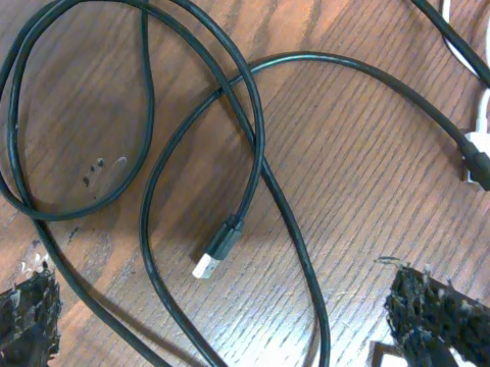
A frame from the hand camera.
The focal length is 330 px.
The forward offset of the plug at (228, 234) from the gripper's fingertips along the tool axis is 6.4 cm.
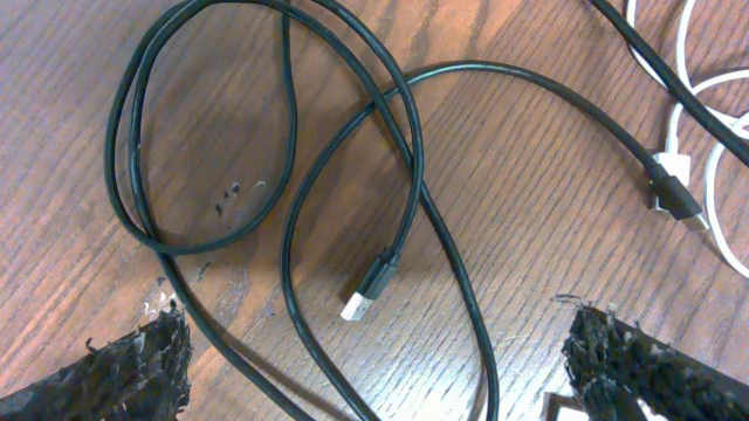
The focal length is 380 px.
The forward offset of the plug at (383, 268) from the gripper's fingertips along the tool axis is 6.4 cm.
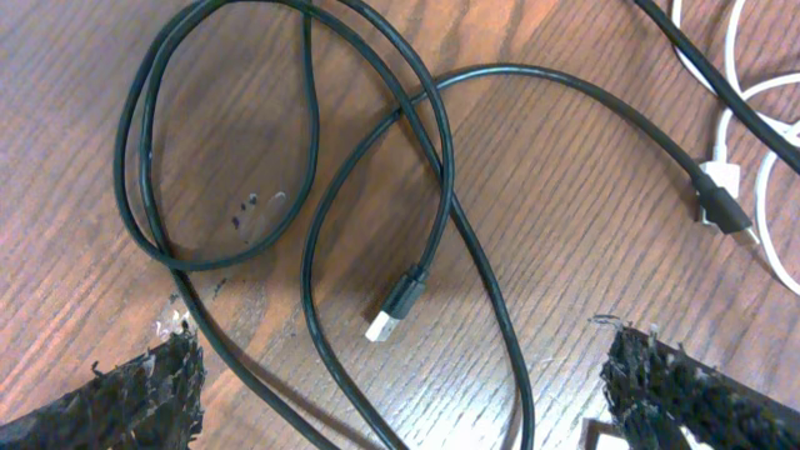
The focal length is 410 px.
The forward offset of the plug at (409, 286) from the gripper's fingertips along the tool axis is 6.5 cm.
